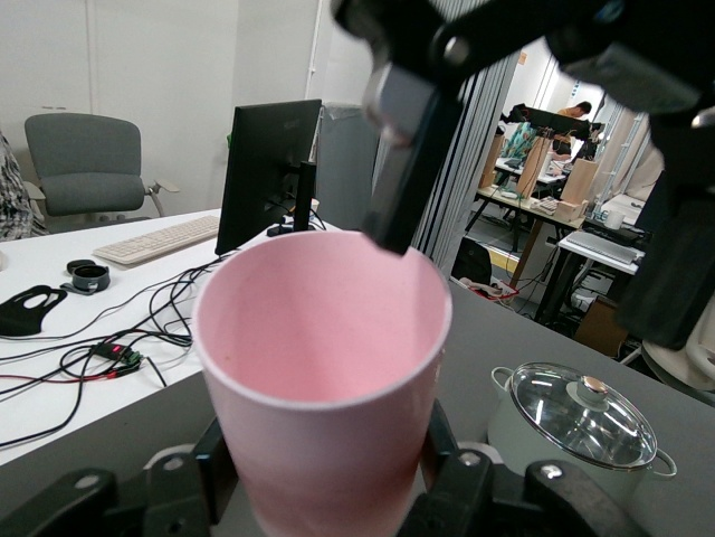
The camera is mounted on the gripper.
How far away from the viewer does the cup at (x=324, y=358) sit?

16.0 centimeters

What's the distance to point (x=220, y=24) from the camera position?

234.9 centimeters

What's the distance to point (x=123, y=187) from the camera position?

198.4 centimeters

